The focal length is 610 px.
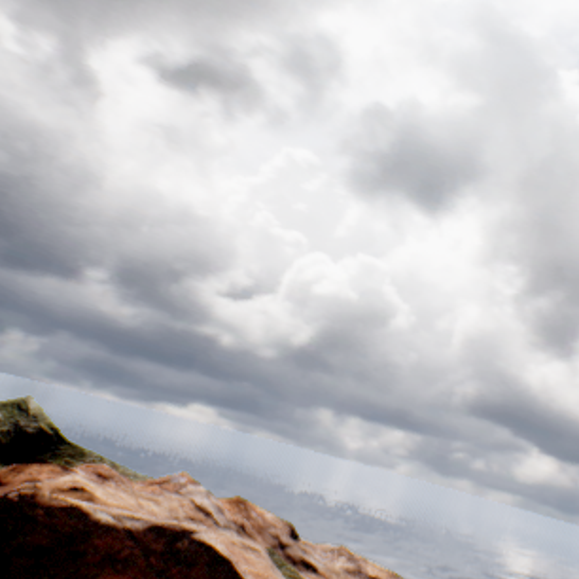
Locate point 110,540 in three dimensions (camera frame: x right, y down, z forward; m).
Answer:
(-7.06, 10.27, 30.71)

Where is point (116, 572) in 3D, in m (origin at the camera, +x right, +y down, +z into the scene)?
(-6.59, 11.29, 29.99)

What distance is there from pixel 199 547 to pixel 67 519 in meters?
5.80

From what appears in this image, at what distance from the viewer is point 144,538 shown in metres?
31.0

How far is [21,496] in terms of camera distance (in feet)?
103

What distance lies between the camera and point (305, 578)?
152ft

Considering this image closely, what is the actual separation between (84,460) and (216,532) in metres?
14.1

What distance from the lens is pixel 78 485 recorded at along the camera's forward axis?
33.8 meters

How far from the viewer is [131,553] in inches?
1201

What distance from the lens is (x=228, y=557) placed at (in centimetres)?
3075

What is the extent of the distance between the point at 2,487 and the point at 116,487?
5.74 meters

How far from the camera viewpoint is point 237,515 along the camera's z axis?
45.4 m

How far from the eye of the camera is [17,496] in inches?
1232

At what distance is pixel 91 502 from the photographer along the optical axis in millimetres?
32858

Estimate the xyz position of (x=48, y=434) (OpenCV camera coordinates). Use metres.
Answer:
(-16.80, 9.78, 51.99)
